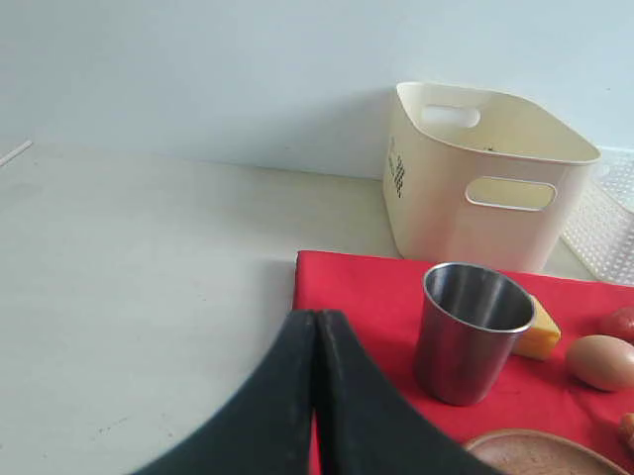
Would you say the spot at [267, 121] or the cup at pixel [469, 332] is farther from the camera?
That would be the spot at [267, 121].
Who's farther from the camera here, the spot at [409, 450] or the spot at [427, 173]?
I think the spot at [427, 173].
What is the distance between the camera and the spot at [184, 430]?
The depth is 0.326 m.
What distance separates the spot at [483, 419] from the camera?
Around 0.340 m.
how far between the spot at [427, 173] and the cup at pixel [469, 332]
approx 0.201 m
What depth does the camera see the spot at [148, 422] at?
It's roughly 0.329 m from the lens.
